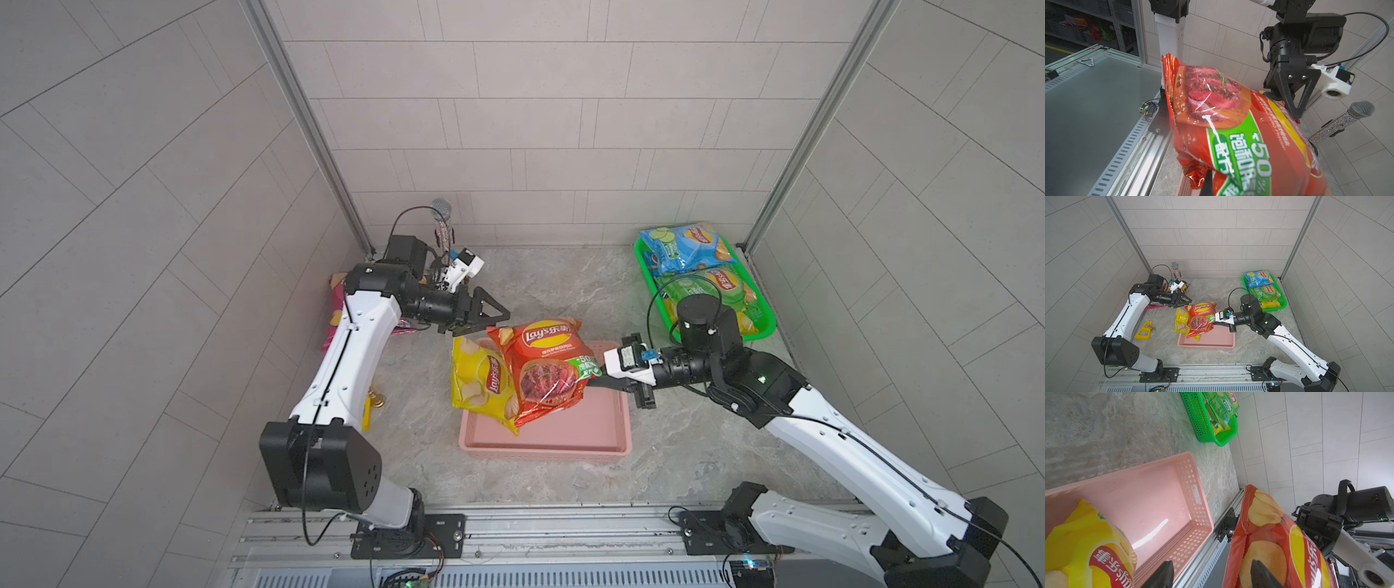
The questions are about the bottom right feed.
Sideways move to line up with the yellow chips bag at x=1082, y=550, please. In mm, please. Number only. Count right as positive.
-147

Sideways move to line up with the pink basket at x=1152, y=481, please. In mm, please. Number only. Use signs: + is right.
-165

Measured only along the gripper's pointing direction, how far away from the fingertips is the pink basket at x=1152, y=481, in mm? Number only.
267

